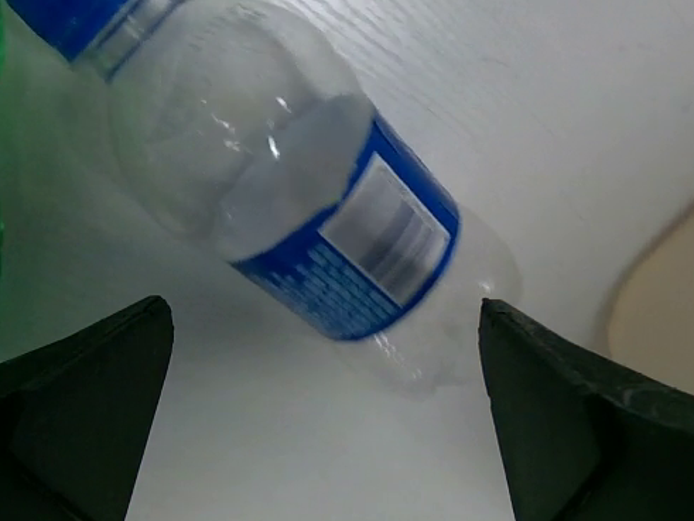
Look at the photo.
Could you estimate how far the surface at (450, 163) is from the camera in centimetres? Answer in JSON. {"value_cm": 19.4}
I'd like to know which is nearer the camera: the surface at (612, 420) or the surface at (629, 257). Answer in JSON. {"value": "surface at (612, 420)"}
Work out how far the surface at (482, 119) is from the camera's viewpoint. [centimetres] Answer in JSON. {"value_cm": 19.0}
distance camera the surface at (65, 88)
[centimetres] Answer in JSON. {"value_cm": 14.6}
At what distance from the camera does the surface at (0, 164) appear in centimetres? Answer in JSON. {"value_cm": 14.9}
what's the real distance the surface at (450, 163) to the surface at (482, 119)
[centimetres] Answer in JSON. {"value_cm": 1.8}
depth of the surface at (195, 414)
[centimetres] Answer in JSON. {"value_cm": 20.7}
